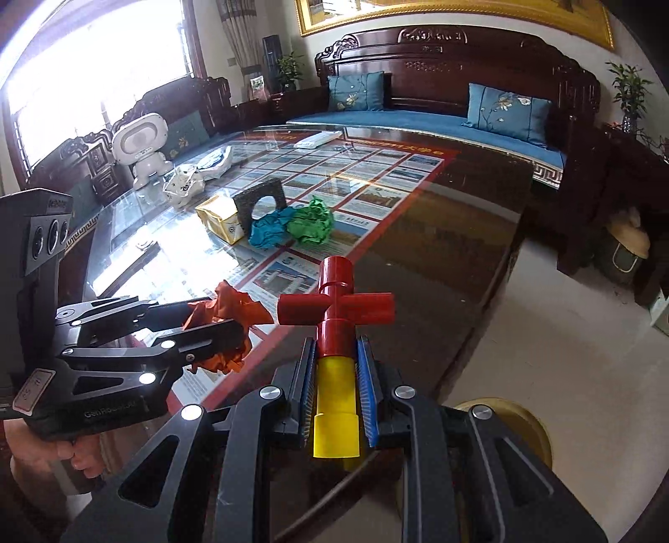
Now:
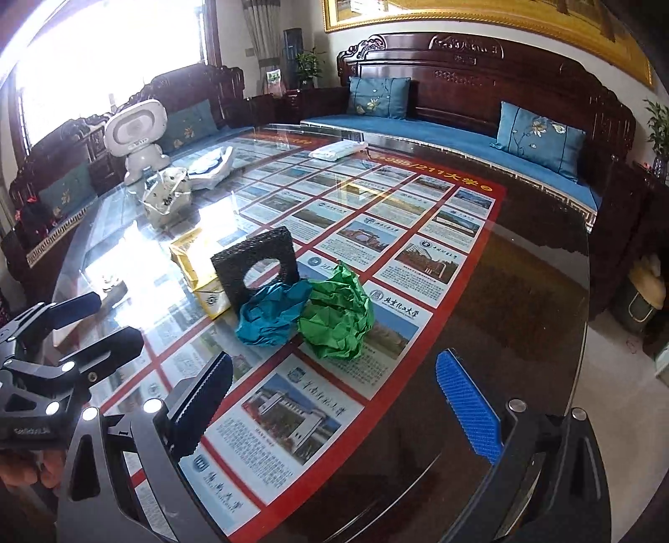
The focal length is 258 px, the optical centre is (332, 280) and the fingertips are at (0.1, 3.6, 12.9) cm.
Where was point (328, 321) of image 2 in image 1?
[306, 224]
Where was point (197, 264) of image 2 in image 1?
[219, 212]
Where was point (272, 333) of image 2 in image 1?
[272, 235]
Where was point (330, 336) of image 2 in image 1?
[307, 229]
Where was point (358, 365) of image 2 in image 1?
[327, 251]
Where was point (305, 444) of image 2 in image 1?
[293, 293]
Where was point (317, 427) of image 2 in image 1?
[301, 283]
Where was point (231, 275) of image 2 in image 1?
[244, 208]
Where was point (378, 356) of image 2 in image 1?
[340, 245]
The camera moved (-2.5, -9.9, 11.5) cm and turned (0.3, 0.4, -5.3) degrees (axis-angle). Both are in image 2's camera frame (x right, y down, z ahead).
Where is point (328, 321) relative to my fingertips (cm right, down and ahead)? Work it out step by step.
In image 1: (306, 224)
Lens distortion: small
Corrected for the turn = (306, 224) rotated by (-0.3, -0.4, 5.3) degrees = (309, 223)
Parallax in y = 223 - 321 = -98 px
Pixels from centre = 223 - 280 = -57 px
Depth = (focal length * move down - pixels from centre * move ahead) / parallax = (258 * (-9.9) - (-57) * 11.5) / (-98) = (-2554.2 - (-655.5)) / (-98) = -1898.7 / (-98) = 19.4 cm
Right of the camera = (x - centre x) * depth / focal length = (328 - 332) * 19.4 / 258 = -0.3 cm
Down from the camera = (y - centre y) * depth / focal length = (321 - 280) * 19.4 / 258 = 3.1 cm
Offset = (right, down, depth) - fingertips = (-0.3, 3.1, 19.4) - (0.1, 3.6, 12.9) = (-0.4, -0.5, 6.5) cm
Would closing now pinch that exact spot? no
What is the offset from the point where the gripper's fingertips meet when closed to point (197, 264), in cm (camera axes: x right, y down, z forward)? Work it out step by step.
In image 1: (219, 212)
Lens distortion: too large to triangulate
Depth ≈ 22.9 cm
Right of the camera ≈ -13.4 cm
Down from the camera ≈ -1.6 cm
Offset = (right, down, depth) - fingertips = (-13.4, -1.6, 22.9) - (0.1, 3.6, 12.9) = (-13.5, -5.2, 10.0) cm
Would closing now pinch that exact spot? no
